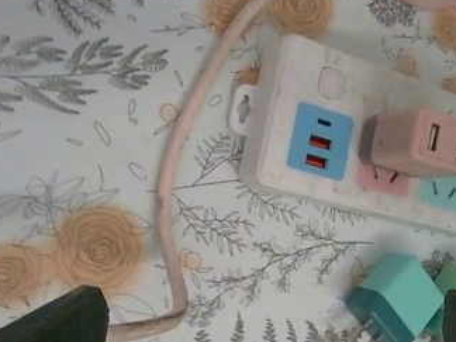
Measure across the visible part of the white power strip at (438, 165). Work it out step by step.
Real span ≈ 7.6 cm
Edges: (424, 225), (455, 96)
Apparent span = sqrt((455 - 424)^2 + (225 - 96)^2) = 133 px
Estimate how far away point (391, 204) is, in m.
0.304
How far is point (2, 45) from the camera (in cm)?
25.0
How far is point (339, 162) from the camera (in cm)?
28.9
